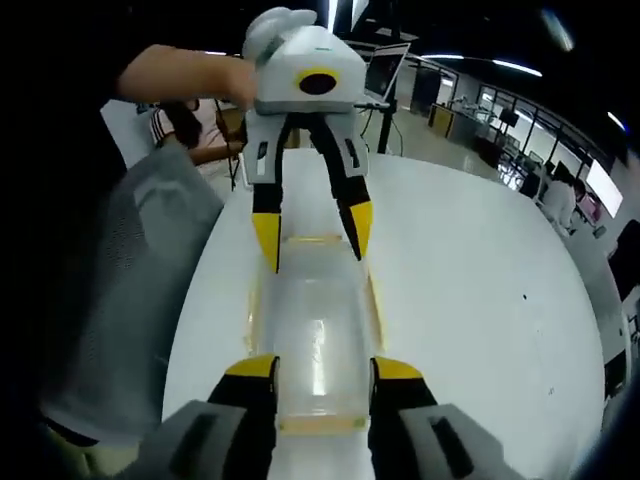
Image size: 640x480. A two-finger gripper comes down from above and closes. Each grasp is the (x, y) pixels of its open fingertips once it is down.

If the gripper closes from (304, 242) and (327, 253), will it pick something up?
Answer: No

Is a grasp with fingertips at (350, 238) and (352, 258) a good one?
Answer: No

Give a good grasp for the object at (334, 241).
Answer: [[306, 261], [313, 234]]

